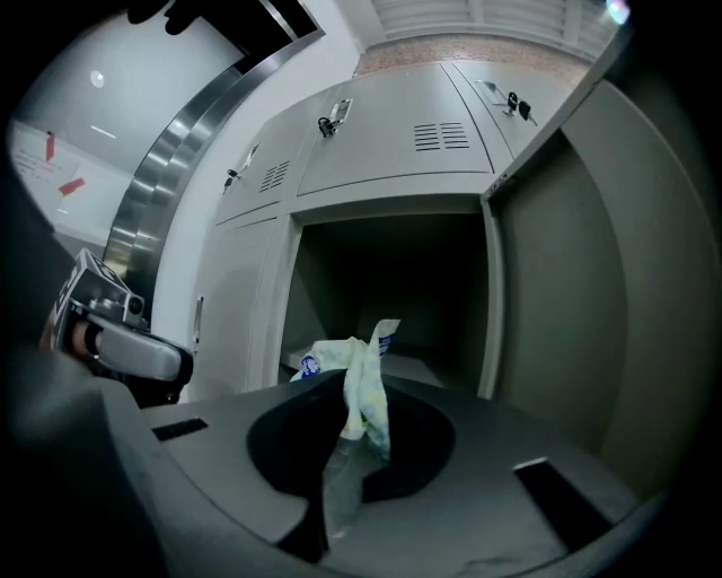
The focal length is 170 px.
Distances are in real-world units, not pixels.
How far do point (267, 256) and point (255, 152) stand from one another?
0.380 m

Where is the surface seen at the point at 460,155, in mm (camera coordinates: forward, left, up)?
(150, -118, 153)

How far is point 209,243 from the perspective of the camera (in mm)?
341

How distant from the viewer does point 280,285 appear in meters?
0.224

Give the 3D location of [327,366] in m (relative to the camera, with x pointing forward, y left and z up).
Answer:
(0.132, 0.026, -0.065)

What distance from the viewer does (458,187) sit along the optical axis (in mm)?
147

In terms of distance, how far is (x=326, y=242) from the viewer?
1.186 ft

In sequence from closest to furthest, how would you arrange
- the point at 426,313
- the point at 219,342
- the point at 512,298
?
the point at 512,298, the point at 219,342, the point at 426,313

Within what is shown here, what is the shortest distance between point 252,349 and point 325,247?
0.244m

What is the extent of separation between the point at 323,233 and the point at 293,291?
0.137m

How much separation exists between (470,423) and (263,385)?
24.9 cm

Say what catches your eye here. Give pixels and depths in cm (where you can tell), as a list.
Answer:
- locker (385, 204): 18.5 cm
- packet (363, 390)

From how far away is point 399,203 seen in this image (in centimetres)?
17.9

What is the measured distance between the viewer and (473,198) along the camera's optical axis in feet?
0.475

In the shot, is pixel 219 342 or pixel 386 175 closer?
pixel 386 175

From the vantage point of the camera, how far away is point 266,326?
0.684ft

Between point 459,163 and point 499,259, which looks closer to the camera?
point 499,259

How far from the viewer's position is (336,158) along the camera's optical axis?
218 millimetres
